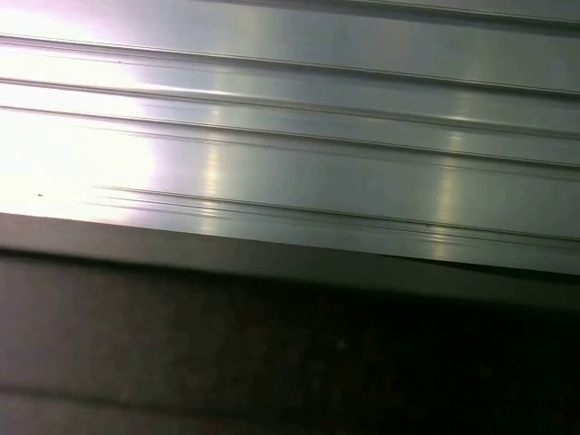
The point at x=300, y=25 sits 0.202 metres from the camera.
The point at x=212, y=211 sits 0.226 metres from the camera.
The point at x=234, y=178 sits 0.221 metres from the camera.
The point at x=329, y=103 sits 0.207 metres from the camera.
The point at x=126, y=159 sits 0.220 metres from the camera.
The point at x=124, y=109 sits 0.212 metres from the camera.
